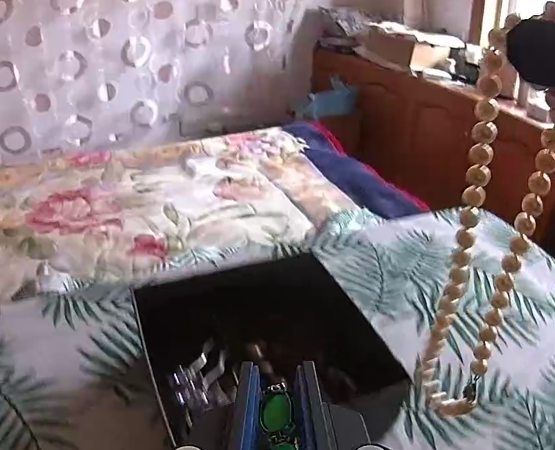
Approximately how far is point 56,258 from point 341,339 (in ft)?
2.496

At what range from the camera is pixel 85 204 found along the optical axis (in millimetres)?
1057

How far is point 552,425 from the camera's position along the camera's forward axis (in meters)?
0.231

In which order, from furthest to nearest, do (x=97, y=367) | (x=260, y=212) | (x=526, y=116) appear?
(x=526, y=116) > (x=260, y=212) > (x=97, y=367)

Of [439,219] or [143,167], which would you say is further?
[143,167]

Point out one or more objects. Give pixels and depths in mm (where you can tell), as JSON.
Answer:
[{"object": "bracelet", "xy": [277, 418]}, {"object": "box", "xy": [252, 311], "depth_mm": 290}]

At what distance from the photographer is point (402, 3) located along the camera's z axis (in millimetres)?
1907

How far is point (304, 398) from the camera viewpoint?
99 millimetres

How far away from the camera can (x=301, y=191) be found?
1.158 meters

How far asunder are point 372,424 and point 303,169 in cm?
111.8

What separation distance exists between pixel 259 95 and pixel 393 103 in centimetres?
73.5

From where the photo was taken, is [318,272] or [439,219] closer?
[318,272]

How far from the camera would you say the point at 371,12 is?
2.158 meters

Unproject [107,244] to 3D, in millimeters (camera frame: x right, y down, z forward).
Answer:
(-376, 37, 884)

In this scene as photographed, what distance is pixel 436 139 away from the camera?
1612 millimetres

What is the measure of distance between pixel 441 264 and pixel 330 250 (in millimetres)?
111

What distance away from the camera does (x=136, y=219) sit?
98.9cm

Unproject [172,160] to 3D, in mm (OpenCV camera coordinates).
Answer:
(-334, -212, 1319)
